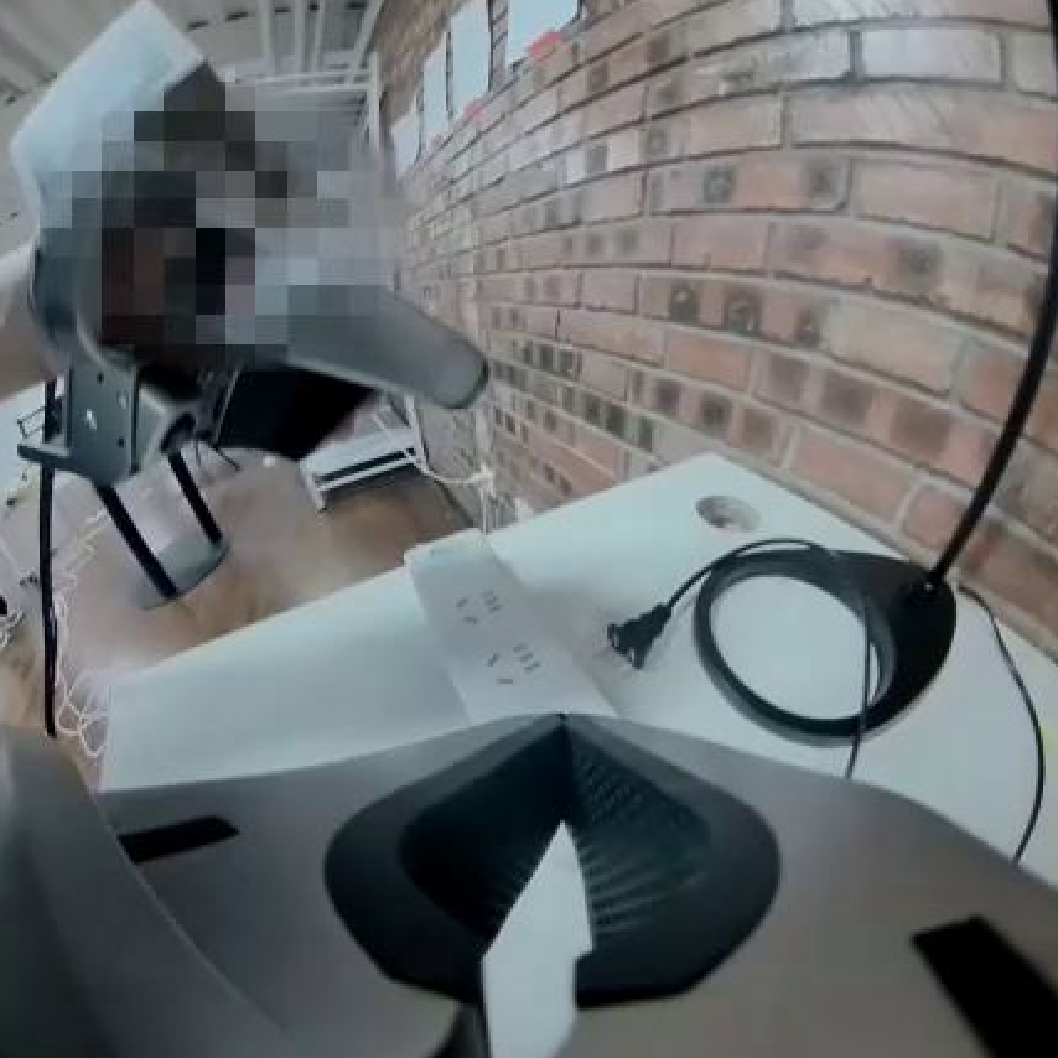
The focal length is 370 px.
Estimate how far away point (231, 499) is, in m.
1.72
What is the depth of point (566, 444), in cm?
68.2
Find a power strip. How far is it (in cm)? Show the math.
Position in the image: (501, 633)
Edges: (449, 677), (544, 610)
Size in pixels = √((544 − 449)² + (677 − 610)²) = 116 px
True size ≈ 5.9 cm
Distance = focal length × true size / size in pixels = 370 × 5.9 / 116 = 18.8 cm
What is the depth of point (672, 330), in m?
0.40
